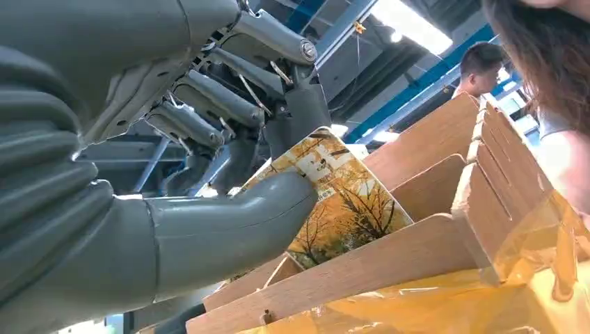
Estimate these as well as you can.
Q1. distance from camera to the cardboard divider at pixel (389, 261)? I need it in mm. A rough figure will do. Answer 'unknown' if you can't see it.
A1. 91 millimeters

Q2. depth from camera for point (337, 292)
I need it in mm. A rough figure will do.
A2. 107 millimeters

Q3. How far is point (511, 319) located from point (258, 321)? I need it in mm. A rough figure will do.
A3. 108 millimeters

